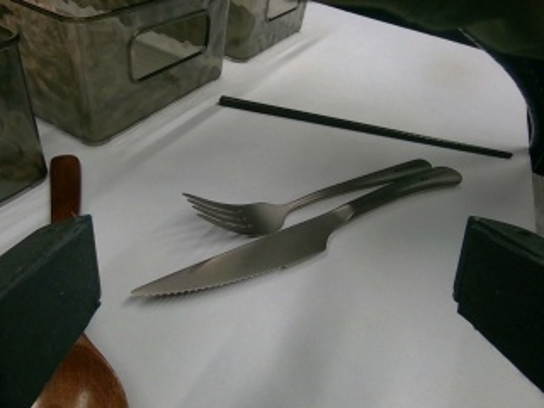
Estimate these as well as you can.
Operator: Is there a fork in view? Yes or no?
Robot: yes
